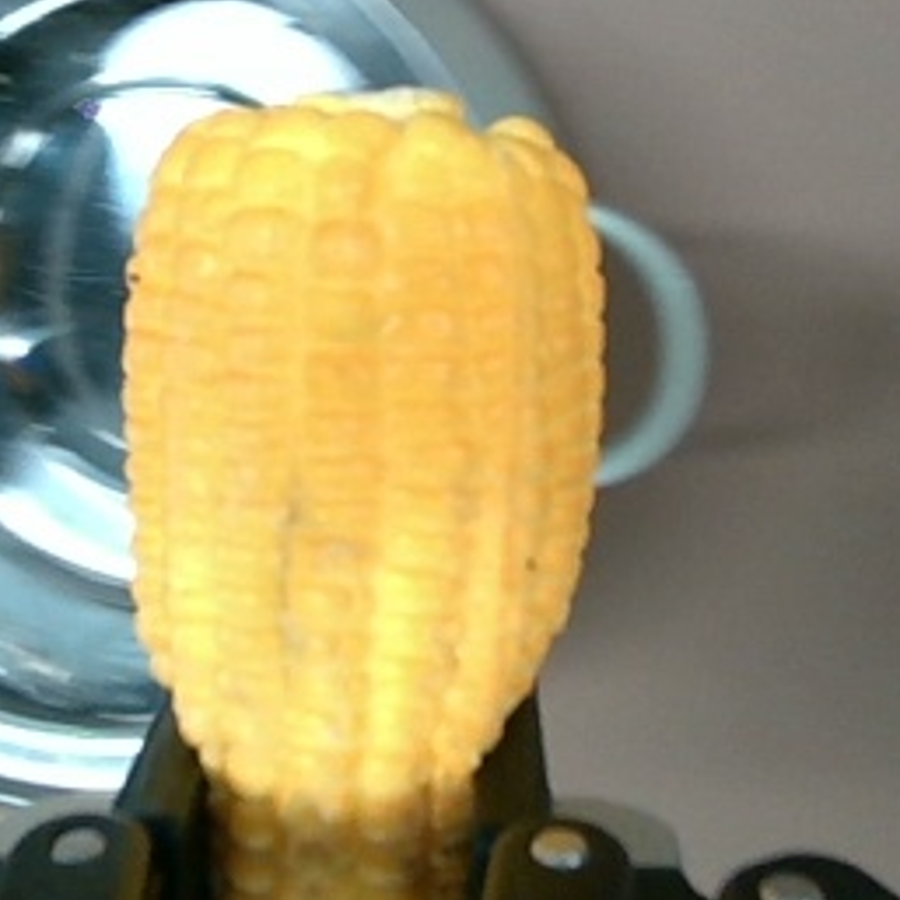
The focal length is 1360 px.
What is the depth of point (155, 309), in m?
0.130
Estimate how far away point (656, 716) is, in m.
0.456
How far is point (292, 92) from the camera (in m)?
0.393
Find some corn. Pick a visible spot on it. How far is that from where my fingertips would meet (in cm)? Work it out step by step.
Where the fingertips would meet: pixel (361, 747), depth ~ 16.4 cm
Corn: pixel (365, 299), depth ~ 12.8 cm
Ahead = object depth - fingertip depth = 12.8 - 16.4 = -3.6 cm
Right of the fingertips ~ 0.3 cm
Down from the fingertips ~ -5.5 cm
Straight-line distance = sqrt(ahead**2 + right**2 + down**2) = sqrt((-3.6)**2 + 0.3**2 + (-5.5)**2) = 6.6 cm
